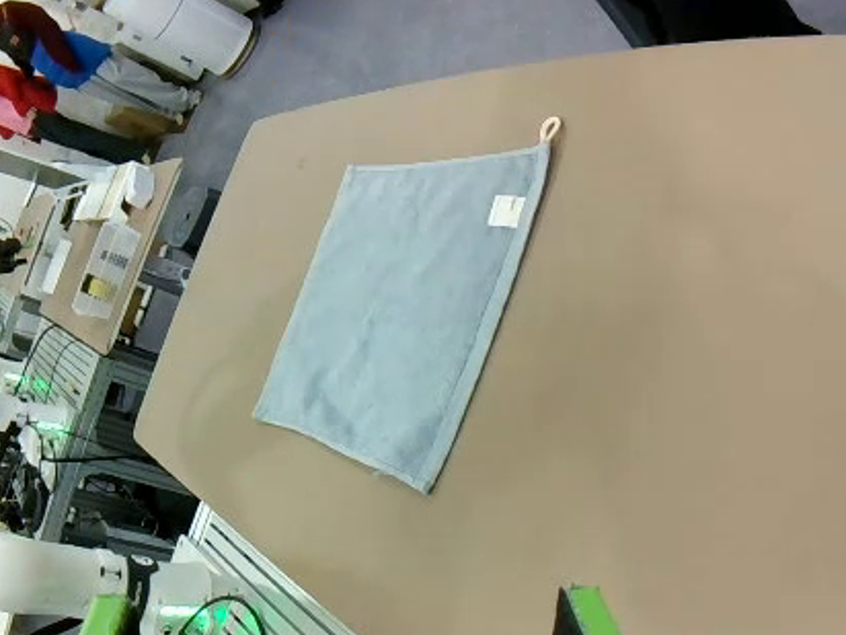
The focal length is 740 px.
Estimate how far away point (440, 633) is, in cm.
59.5
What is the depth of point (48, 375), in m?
2.49
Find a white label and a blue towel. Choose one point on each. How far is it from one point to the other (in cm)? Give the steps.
White label: pixel (506, 216), depth ≈ 67.2 cm
Blue towel: pixel (387, 342), depth ≈ 76.6 cm
Difference across the image ≈ 15.5 cm
Depth difference = 76.6 - 67.2 = 9.4 cm
Total distance = √(difference across the image² + depth difference²) = √(15.5² + 9.4²) = 18.1 cm
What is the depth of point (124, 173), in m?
2.24
